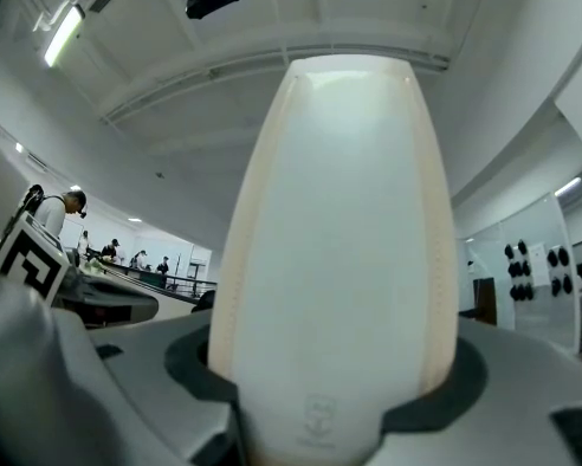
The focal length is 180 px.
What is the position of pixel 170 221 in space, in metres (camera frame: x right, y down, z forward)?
(-3.154, -0.230, 4.381)

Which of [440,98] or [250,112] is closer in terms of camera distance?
[440,98]

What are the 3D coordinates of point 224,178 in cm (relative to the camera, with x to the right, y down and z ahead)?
(-171.5, -134.7, 433.7)

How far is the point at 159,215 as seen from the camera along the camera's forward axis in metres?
4.023

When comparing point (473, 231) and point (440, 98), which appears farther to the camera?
point (473, 231)

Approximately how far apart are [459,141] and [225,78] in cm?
277.6

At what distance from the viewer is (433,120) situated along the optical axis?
1.541 metres

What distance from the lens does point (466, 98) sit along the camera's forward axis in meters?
0.910

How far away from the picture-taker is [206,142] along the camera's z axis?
10.134 feet

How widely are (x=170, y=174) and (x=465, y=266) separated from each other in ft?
24.887

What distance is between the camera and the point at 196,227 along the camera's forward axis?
5296 millimetres

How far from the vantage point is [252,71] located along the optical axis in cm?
158.2

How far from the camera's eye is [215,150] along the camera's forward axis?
334.7 centimetres

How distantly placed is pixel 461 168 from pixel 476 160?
22.2 cm

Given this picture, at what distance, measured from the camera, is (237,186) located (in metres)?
4.627

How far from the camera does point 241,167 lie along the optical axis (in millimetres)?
3838

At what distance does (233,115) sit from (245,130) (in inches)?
13.48

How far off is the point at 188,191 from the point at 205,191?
0.467 m

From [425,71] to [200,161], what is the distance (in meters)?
4.369

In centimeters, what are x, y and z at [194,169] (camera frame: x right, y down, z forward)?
(-243.0, -149.6, 410.3)
